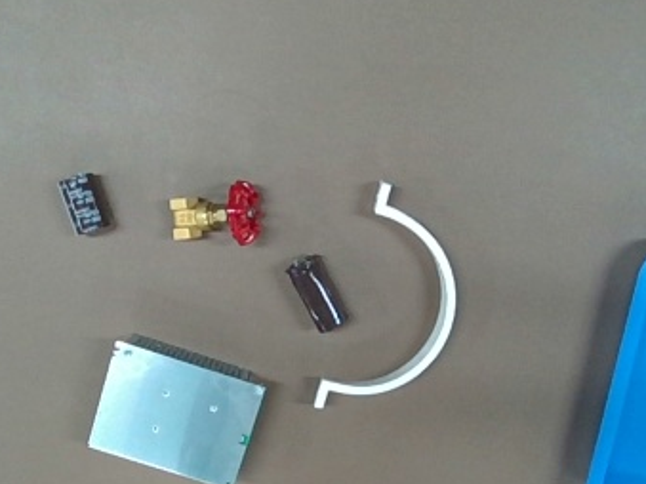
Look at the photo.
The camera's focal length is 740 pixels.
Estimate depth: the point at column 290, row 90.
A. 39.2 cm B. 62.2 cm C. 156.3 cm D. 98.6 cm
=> B
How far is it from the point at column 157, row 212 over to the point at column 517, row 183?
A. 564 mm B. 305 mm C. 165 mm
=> B
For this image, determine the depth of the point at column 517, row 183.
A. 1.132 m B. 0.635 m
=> B
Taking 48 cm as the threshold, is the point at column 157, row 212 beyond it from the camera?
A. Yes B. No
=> A
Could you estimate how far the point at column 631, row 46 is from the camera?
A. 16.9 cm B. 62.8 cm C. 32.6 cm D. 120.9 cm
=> B
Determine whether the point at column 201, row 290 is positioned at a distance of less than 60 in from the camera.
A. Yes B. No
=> A
